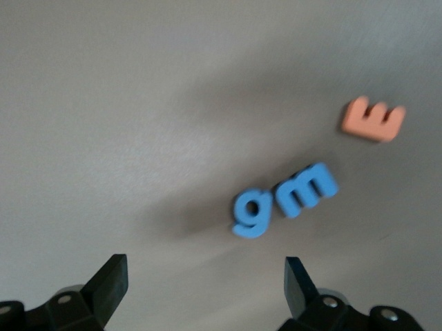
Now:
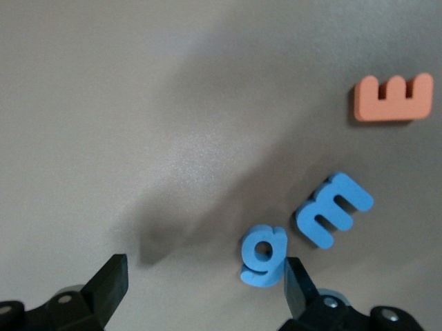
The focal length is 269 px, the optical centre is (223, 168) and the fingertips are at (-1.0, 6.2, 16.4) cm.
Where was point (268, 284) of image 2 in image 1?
[255, 235]
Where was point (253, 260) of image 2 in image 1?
[244, 215]
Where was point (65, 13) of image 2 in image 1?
out of view
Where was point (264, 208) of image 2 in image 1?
[257, 175]
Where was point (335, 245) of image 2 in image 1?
[300, 217]
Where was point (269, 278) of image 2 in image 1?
[255, 231]
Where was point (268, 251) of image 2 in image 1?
[255, 210]
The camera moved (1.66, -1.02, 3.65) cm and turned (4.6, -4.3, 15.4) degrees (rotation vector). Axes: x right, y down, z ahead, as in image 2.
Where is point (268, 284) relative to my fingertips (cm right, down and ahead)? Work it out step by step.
In image 1: (255, 235)
Lens distortion: small
With the camera's turn undone = (255, 235) rotated by (-4.6, 4.3, -15.4) degrees = (297, 245)
Disparity in y = 245 - 284 = -39 px
Pixels from centre = 245 - 168 = 77 px
Depth = (focal length × move down - pixels from centre × move ahead) / disparity = (269 × (-1.02) - 77 × 3.65) / (-39) = (-274.38 - 281.05) / (-39) = -555.43 / (-39) = 14.2 cm
Right of the camera = (x - centre x) × depth / focal length = (268 - 223) × 14.2 / 269 = 2.4 cm
Down from the camera = (y - centre y) × depth / focal length = (284 - 168) × 14.2 / 269 = 6.1 cm
Offset = (right, down, depth) - fingertips = (2.4, 6.1, 14.2) - (-1.0, 6.2, 16.4) = (3.4, -0.1, -2.2) cm
Is that point where the fingertips would close? maybe
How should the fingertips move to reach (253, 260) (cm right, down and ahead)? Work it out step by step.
In image 1: (244, 215)
Lens distortion: small
With the camera's turn undone = (244, 215) rotated by (-4.6, 4.3, -15.4) degrees = (280, 228)
Disparity in y = 228 - 260 = -32 px
Pixels from centre = 228 - 168 = 60 px
Depth = (focal length × move down - pixels from centre × move ahead) / disparity = (269 × (-1.02) - 60 × 3.65) / (-32) = (-274.38 - 219) / (-32) = -493.38 / (-32) = 15.4 cm
Right of the camera = (x - centre x) × depth / focal length = (253 - 223) × 15.4 / 269 = 1.7 cm
Down from the camera = (y - centre y) × depth / focal length = (260 - 168) × 15.4 / 269 = 5.3 cm
Offset = (right, down, depth) - fingertips = (1.7, 5.3, 15.4) - (-1.0, 6.2, 16.4) = (2.7, -0.9, -1.0) cm
Is that point where the fingertips would close? maybe
